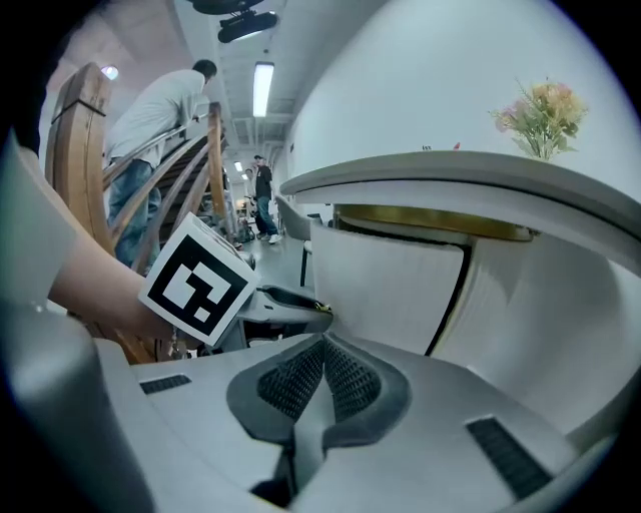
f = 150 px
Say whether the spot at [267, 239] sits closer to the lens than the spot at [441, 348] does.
no
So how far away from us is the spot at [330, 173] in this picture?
~4.0 in
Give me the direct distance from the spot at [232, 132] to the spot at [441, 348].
~166.8 in
